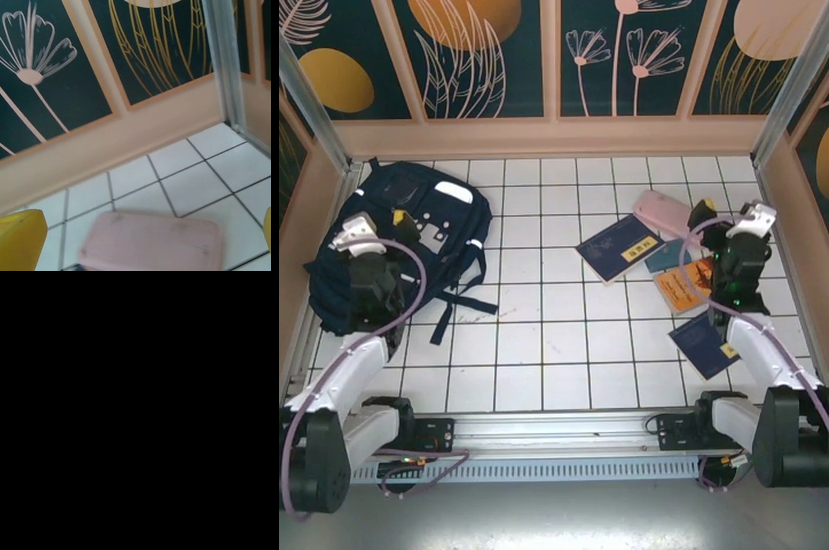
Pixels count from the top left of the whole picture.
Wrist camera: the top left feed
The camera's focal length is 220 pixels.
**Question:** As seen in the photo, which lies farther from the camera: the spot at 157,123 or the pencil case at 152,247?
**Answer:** spot at 157,123

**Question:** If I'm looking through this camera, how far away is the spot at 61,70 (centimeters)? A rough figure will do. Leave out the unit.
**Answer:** 45

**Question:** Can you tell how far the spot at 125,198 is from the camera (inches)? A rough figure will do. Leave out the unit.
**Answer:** 17

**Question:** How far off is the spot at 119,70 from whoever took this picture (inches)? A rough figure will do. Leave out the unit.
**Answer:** 18

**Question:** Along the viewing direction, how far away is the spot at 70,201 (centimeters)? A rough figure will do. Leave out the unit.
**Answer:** 48

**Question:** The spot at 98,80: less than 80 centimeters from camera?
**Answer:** yes

